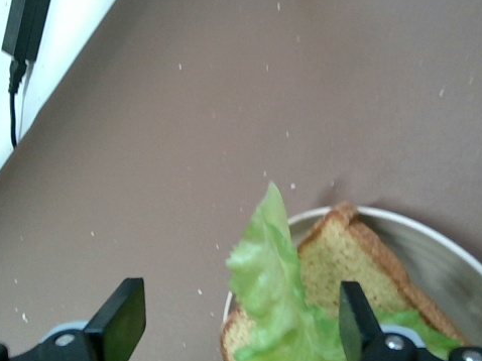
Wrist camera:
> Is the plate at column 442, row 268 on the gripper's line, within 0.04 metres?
no
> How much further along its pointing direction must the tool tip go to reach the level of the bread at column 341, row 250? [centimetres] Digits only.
4.9
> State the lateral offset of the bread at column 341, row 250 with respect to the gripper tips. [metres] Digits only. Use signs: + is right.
0.050
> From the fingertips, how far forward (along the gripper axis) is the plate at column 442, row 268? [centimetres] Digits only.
4.2
